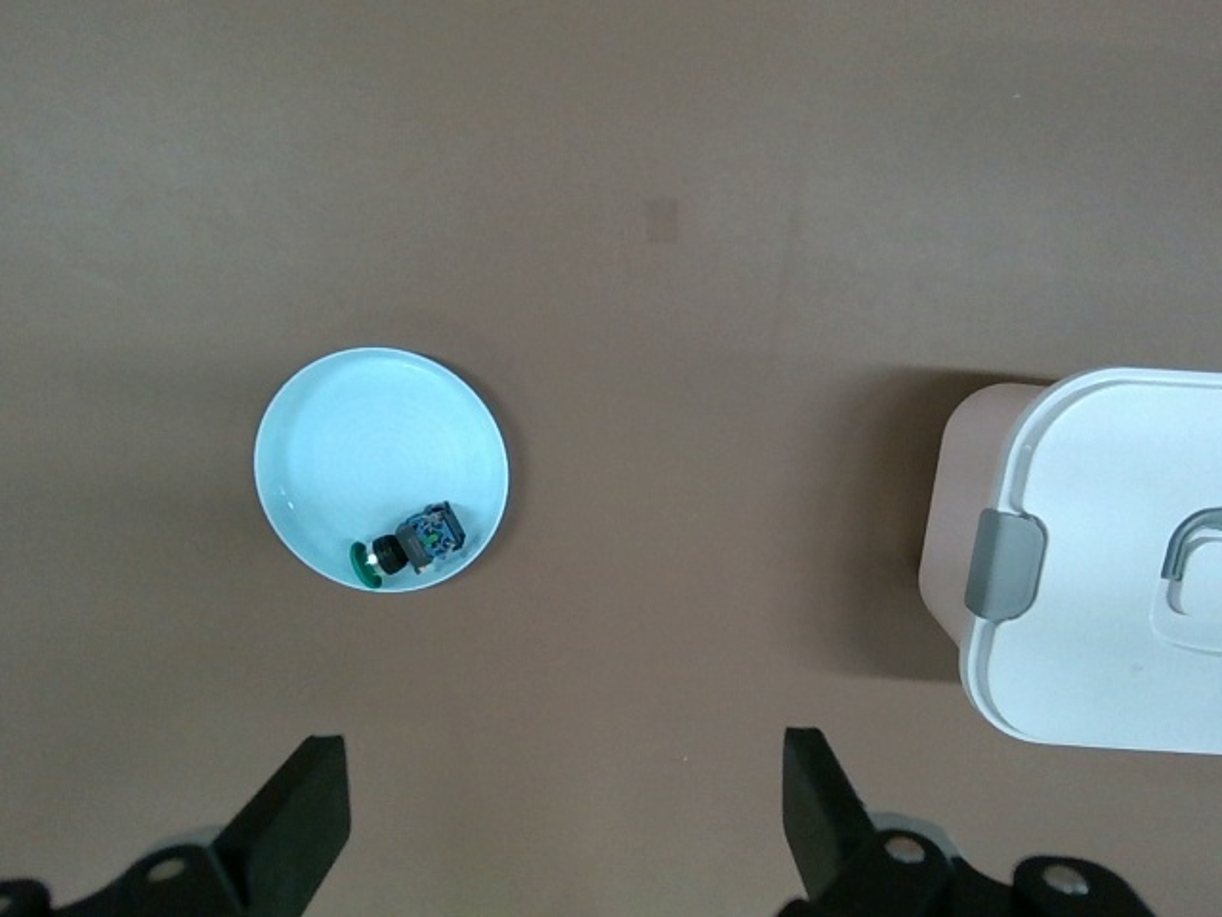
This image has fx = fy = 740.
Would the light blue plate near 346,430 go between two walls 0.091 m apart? no
